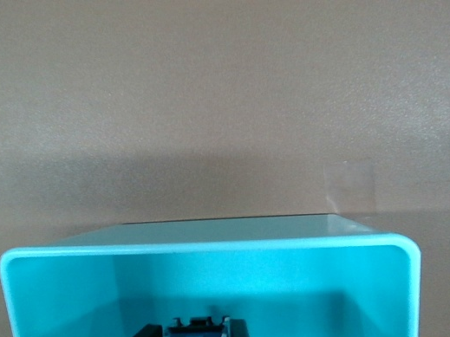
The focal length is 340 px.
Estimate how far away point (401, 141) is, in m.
0.166
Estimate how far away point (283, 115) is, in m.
0.171
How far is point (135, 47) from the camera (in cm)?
17.6
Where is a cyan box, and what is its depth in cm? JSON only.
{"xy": [322, 286], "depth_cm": 18.4}
